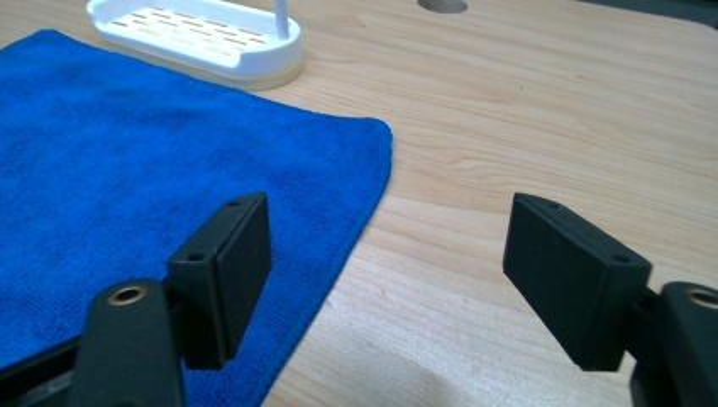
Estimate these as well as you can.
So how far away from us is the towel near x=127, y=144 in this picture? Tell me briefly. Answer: Around 19.7cm.
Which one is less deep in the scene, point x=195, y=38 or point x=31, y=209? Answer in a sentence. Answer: Point x=31, y=209 is nearer the lens.
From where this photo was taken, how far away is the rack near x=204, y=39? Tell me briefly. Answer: Depth: 26.2cm.
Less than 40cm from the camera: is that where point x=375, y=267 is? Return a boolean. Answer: true
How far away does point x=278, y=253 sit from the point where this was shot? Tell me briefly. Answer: 15.6cm from the camera.
